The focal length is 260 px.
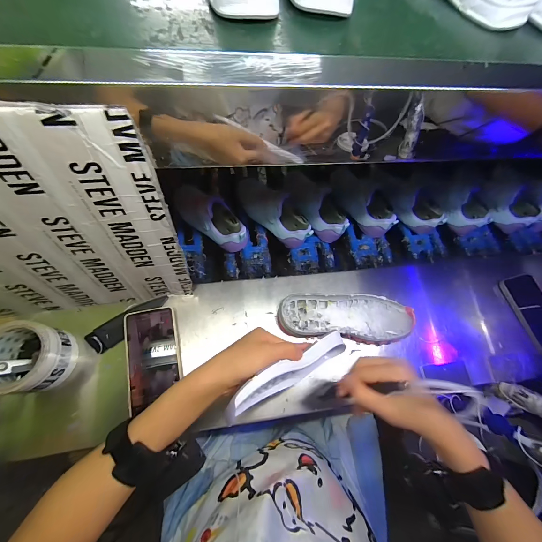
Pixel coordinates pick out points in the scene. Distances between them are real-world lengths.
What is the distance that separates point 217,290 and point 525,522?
47.4 centimetres

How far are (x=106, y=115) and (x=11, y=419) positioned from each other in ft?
1.962

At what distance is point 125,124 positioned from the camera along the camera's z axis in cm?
21.7

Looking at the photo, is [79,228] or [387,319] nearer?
[79,228]

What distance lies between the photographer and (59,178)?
24.6 centimetres

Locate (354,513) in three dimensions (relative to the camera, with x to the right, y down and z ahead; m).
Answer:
(0.122, 0.354, 0.384)

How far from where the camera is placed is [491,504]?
0.904 ft

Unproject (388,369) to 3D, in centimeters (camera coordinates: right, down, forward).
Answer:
(13.5, 11.3, 30.1)

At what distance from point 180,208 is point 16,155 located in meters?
0.337

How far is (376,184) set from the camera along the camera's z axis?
0.567 metres

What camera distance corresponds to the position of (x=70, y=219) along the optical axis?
0.291 metres

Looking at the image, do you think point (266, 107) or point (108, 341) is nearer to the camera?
point (108, 341)

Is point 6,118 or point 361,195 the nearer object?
point 6,118

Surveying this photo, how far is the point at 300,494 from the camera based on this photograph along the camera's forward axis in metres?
0.341

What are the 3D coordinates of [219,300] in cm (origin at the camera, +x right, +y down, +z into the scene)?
(-9.5, 5.5, 48.9)

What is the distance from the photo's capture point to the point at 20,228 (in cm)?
29.2

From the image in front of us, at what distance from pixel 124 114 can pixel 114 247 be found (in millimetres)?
180

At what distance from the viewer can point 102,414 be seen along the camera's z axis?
700 mm

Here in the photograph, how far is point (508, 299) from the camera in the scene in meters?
0.546

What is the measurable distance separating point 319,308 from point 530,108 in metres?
0.744

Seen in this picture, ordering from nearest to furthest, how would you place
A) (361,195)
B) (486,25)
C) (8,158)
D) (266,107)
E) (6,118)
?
(6,118)
(8,158)
(486,25)
(361,195)
(266,107)

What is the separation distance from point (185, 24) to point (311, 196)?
35.3 centimetres

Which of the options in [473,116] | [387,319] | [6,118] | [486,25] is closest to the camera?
[6,118]
